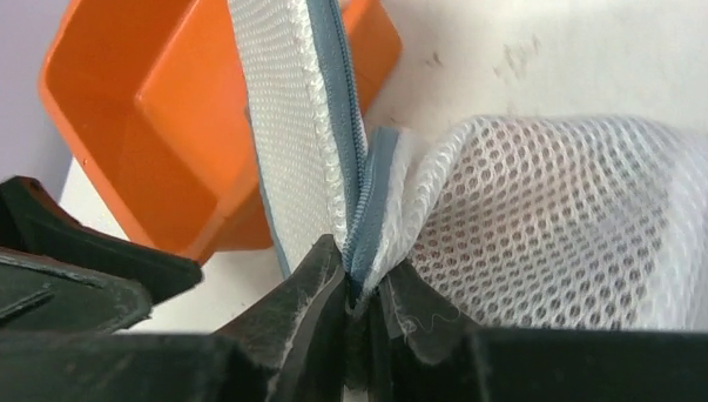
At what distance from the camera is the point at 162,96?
59.8 cm

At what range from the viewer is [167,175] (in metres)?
0.503

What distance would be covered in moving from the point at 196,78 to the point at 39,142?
28.8 cm

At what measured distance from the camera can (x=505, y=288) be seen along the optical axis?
150mm

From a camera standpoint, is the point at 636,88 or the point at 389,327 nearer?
the point at 389,327

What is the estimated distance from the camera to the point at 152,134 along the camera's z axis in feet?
1.886

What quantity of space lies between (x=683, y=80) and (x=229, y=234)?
1.018 ft

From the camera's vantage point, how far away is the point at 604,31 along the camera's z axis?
339mm

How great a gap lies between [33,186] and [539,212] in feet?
0.913

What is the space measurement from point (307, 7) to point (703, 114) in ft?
0.941

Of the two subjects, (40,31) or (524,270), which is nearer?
(524,270)

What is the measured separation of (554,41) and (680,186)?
0.233 m

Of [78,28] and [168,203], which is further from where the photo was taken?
[78,28]

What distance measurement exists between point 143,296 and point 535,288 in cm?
14.4

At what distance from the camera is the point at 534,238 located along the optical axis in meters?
0.154

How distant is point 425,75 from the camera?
1.348 ft

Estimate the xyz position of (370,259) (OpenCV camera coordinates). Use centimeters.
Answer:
(0.3, 1.2, 10.5)

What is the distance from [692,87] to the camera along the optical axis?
0.302 meters

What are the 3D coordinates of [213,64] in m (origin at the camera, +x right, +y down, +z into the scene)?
(-0.155, -0.151, 0.560)

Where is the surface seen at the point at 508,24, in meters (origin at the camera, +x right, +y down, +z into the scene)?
(0.118, -0.134, 0.379)

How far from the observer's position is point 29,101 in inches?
26.79

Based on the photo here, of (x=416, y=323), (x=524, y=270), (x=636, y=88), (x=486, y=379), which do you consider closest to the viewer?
(x=486, y=379)

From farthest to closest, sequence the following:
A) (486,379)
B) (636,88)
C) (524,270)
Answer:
(636,88) → (524,270) → (486,379)
